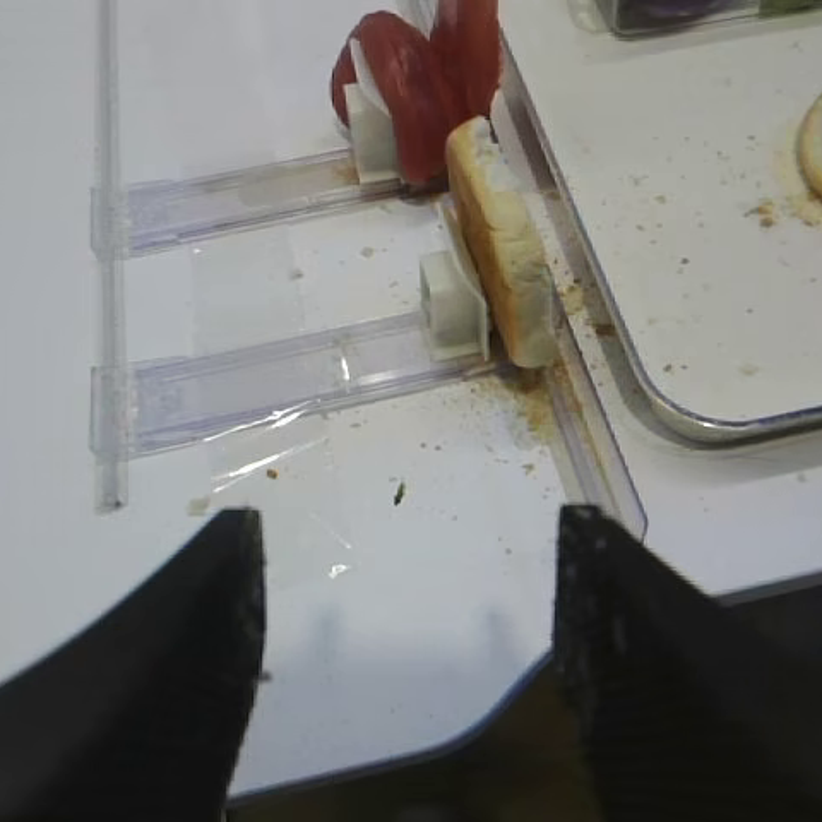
Prompt: Find the gripper-frame vertical offset from the pointing axis to the tomato slices at pixel (428, 71). I need it in inches. Answer in a sentence.
Response: Looking through the wrist camera, the vertical separation between the gripper's forward line and the tomato slices at pixel (428, 71) is 2.3 inches up.

Prompt: What is the depth gap between the gripper fingertips and the tomato slices at pixel (428, 71), along the approach direction only? I need it in inches. Answer in a sentence.
Response: Depth-wise, along the approach, the tomato slices at pixel (428, 71) lies in front of the fingers by 10.3 inches.

Prompt: How far apart sideways are the gripper tips and the tomato slices at pixel (428, 71), and in what direction? I need it in inches. Answer in a sentence.
Response: The left/right gap between the gripper fingers and the tomato slices at pixel (428, 71) measures 0.5 inches to the right.

